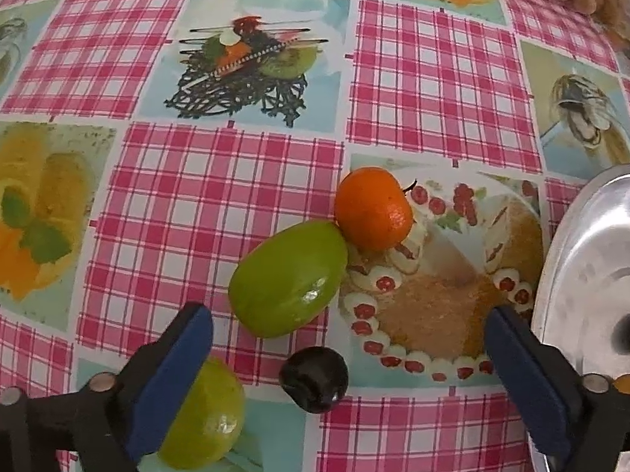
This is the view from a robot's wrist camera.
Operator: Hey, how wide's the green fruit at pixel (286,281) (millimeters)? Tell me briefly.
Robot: Probably around 34 millimeters.
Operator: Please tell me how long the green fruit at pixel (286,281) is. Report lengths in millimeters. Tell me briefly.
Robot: 51 millimeters or so.
